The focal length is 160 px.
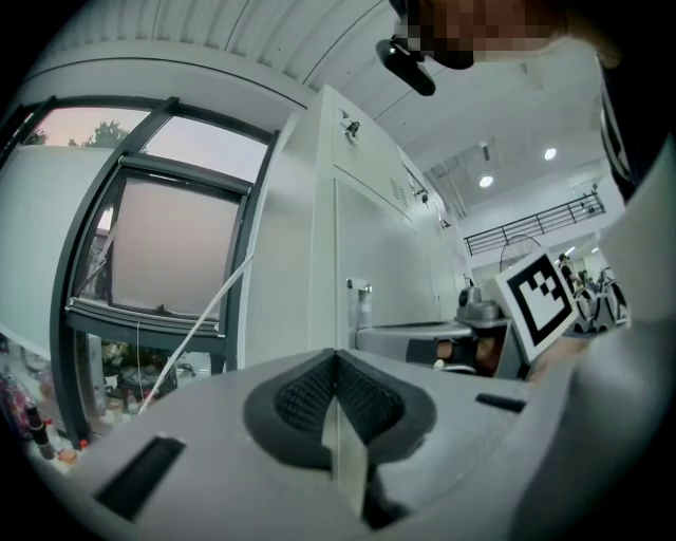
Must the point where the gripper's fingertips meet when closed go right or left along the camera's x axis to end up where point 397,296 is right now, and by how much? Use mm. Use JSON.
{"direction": "right", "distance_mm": 85}

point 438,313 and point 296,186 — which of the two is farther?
point 438,313

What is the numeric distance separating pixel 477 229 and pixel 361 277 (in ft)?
22.697

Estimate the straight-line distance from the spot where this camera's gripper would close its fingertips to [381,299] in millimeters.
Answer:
113

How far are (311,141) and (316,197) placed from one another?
165 millimetres

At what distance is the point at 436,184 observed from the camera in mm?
3938

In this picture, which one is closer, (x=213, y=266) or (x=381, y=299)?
(x=381, y=299)

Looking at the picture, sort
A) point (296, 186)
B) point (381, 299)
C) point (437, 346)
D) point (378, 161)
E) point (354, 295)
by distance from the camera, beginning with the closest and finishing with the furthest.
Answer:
point (437, 346) < point (354, 295) < point (381, 299) < point (296, 186) < point (378, 161)

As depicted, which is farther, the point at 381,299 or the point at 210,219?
the point at 210,219

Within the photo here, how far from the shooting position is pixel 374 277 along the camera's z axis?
0.210 m

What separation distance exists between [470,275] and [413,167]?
6.077 m

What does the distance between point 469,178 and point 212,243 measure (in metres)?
6.300

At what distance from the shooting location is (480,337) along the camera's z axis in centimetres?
8.9

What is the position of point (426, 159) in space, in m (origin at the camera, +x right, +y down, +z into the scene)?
(0.903, -1.141, 1.306)

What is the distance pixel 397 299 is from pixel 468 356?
5.65 inches

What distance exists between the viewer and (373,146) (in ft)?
1.149

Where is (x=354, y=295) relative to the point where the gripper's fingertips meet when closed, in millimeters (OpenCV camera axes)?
(11, -26, 69)

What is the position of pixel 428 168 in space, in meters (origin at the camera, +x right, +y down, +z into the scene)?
(0.979, -1.106, 1.412)

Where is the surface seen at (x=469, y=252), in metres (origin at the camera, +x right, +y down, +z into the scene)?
(4.909, -0.706, 4.934)

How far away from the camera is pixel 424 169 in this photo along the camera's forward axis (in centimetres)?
143.6

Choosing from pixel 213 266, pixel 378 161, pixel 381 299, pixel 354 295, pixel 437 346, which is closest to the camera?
pixel 437 346

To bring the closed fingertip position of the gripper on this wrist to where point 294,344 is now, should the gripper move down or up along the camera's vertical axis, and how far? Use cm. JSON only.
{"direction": "down", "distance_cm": 2.4}

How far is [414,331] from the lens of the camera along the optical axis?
11.7 cm

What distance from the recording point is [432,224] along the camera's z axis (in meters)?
0.500

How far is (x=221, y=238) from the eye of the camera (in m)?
0.767

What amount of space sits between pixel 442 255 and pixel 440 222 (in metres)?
0.235

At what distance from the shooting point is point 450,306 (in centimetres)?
42.7
